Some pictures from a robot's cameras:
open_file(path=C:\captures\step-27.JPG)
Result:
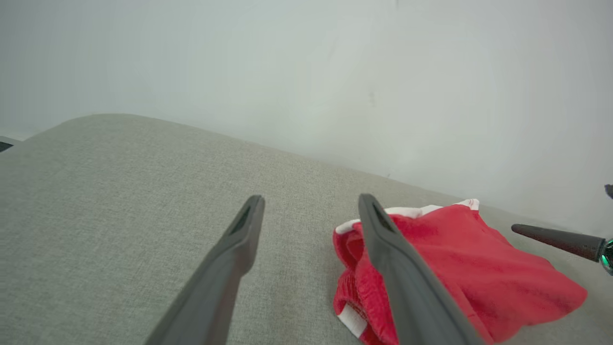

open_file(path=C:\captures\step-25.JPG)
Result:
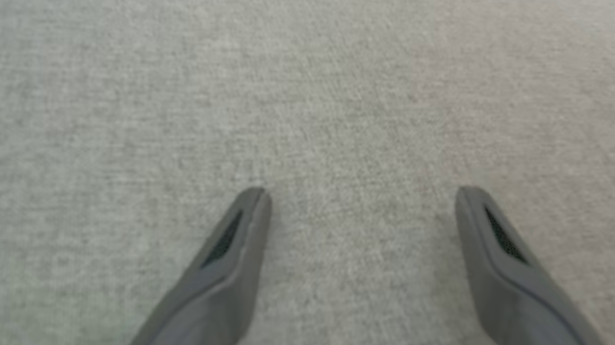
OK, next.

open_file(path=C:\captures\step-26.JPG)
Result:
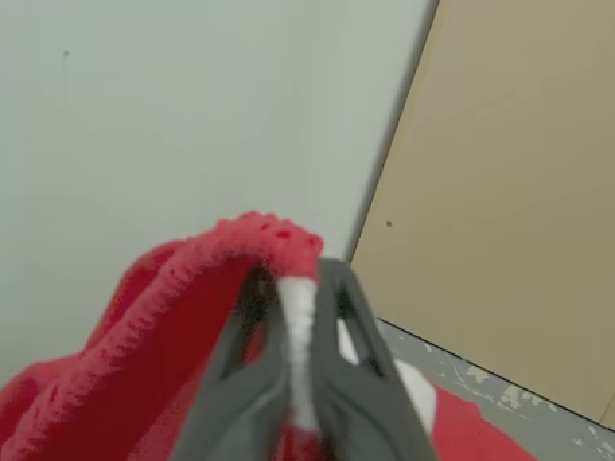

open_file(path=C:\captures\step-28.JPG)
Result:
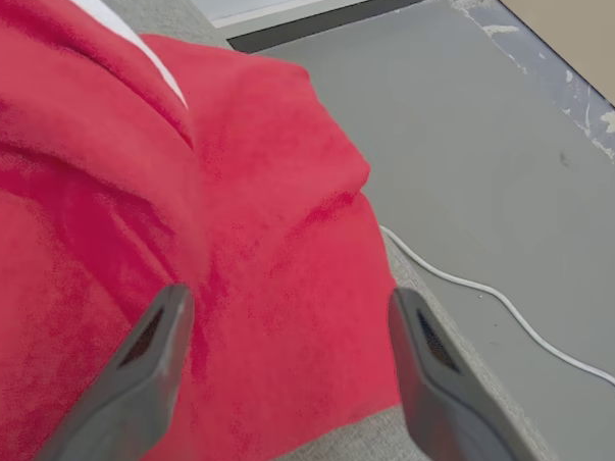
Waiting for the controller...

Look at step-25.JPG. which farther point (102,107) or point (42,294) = point (102,107)
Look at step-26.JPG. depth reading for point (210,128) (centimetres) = 76.6
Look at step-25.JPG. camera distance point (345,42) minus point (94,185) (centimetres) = 4.4
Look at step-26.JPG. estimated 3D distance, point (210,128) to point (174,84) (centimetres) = 10.1
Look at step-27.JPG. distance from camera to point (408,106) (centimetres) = 48.9
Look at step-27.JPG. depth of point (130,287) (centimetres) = 15.1
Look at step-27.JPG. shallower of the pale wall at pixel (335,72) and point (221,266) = point (221,266)
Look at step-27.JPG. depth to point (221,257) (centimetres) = 7.1
